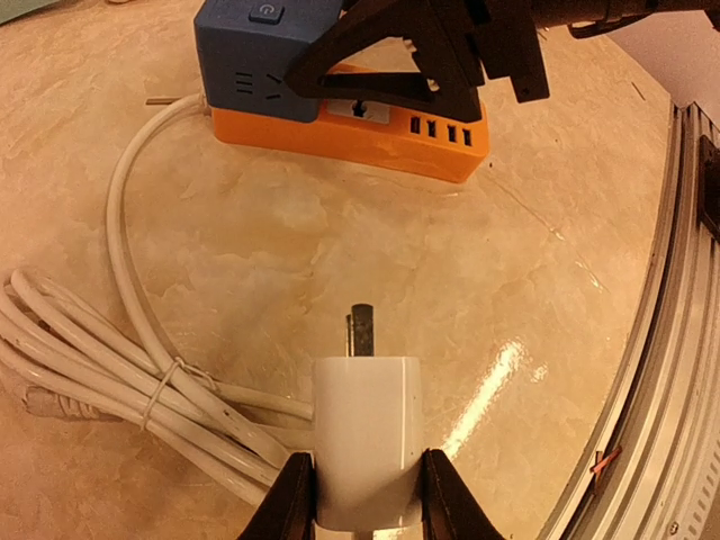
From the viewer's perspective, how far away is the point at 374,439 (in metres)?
0.09

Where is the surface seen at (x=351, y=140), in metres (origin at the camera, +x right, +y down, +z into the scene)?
(-0.005, -0.071, 0.208)

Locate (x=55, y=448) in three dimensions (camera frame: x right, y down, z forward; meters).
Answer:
(-0.142, 0.083, 0.134)

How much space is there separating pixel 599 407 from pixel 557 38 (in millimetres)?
398

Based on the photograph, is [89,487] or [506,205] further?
[506,205]

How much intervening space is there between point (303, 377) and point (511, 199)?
17.1 centimetres

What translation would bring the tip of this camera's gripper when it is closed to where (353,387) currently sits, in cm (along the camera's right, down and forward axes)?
(-0.3, -2.4, -0.6)

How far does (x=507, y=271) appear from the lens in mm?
223

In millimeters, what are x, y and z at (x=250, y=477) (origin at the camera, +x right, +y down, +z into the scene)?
(-46, 85, 144)

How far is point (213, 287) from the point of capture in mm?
182

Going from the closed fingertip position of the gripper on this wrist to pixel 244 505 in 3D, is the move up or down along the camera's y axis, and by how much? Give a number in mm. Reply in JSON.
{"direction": "down", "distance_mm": 52}

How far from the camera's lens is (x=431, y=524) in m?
0.08

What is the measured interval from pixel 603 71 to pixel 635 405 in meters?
0.38

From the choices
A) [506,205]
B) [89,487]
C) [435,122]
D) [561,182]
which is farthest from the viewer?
[561,182]

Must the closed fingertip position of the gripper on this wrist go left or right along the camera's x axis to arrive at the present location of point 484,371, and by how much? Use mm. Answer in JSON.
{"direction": "right", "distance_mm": 63}

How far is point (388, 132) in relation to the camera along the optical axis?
8.01 inches

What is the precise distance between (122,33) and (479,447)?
372mm

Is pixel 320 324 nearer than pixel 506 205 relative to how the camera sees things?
Yes

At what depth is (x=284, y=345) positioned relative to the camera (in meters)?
0.18

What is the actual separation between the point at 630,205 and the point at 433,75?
0.25m

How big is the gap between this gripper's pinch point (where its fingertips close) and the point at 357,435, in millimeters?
17

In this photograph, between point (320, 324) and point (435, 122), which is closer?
point (320, 324)

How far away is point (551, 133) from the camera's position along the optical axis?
0.29 m

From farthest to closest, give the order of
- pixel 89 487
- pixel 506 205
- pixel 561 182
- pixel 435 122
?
pixel 561 182 > pixel 506 205 > pixel 435 122 > pixel 89 487

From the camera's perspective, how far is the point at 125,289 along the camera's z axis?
16.9 centimetres

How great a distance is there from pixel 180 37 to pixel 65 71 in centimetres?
9.2

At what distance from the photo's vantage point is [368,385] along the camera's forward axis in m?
0.09
